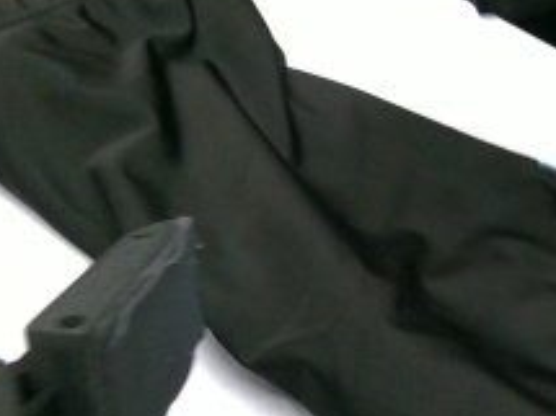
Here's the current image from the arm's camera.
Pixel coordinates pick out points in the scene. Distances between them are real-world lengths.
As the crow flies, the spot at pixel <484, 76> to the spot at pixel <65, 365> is 0.380 m.
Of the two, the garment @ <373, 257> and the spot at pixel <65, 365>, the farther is the garment @ <373, 257>.
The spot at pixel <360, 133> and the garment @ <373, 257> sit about 0.091 m from each other.
